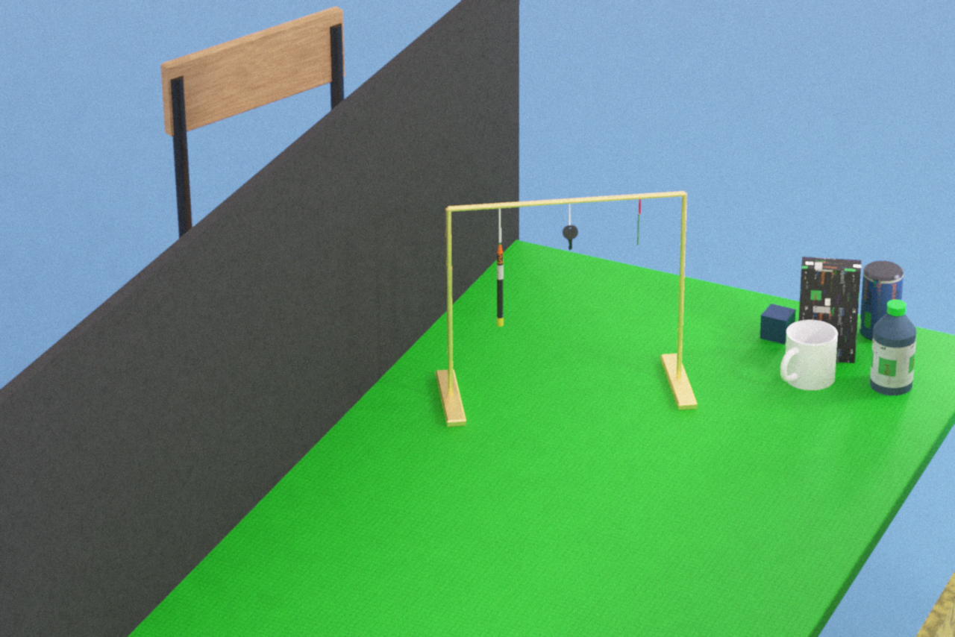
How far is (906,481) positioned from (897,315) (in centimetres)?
30.6

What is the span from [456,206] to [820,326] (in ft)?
2.146

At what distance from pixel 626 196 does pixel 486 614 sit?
74.7 cm

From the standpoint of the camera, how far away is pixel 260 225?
4376 mm

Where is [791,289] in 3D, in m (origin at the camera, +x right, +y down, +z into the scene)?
(0.698, -0.066, 6.703)

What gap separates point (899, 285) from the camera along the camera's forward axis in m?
4.932

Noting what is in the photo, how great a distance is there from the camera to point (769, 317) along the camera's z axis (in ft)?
16.280

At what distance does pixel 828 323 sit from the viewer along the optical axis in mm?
4887

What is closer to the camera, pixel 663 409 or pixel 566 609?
pixel 566 609

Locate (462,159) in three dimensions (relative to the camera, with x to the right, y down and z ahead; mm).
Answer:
(-24, -264, 5005)

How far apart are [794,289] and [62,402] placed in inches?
118.79

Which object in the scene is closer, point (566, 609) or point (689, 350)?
point (566, 609)

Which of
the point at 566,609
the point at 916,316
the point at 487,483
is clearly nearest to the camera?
the point at 566,609

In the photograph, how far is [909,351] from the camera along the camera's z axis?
15.738ft

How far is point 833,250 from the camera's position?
6857 mm

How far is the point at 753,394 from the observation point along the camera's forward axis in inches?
190.28

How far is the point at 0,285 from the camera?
6.740 meters
